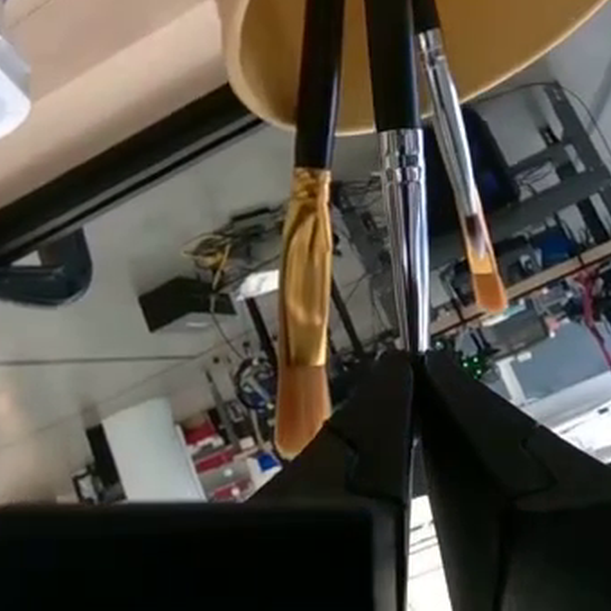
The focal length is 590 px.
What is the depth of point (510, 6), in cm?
12.5
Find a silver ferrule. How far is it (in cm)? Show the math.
Pixel: (402, 152)
Edges: (399, 130), (418, 352)
Size in the image = √((418 − 399)² + (352 − 130)²) = 223 px
Real size ≈ 3.9 cm
Depth = focal length × real size ÷ size in the image = 590 × 3.9 ÷ 223 = 10.3 cm
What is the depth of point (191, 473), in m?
5.713
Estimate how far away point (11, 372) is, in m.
3.336
